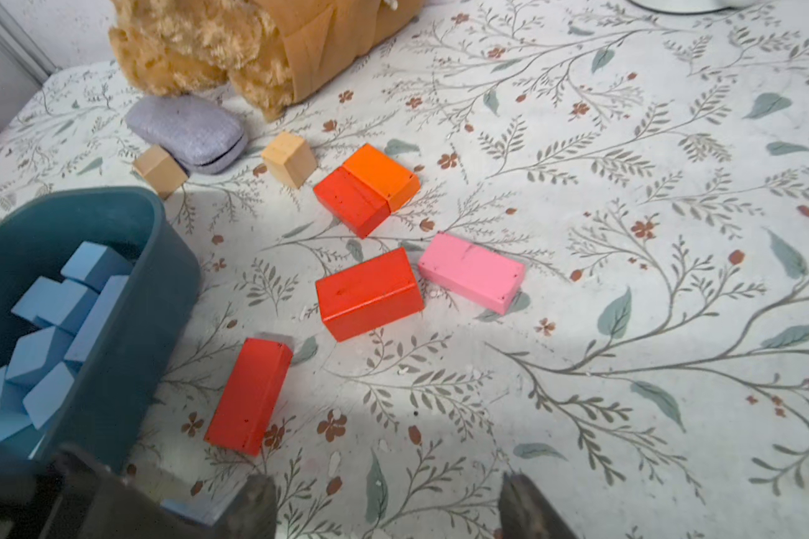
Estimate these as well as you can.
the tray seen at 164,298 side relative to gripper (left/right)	Left.
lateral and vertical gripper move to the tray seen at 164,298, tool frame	Left 5.8 in, down 2.1 in.
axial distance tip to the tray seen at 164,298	6.7 in.
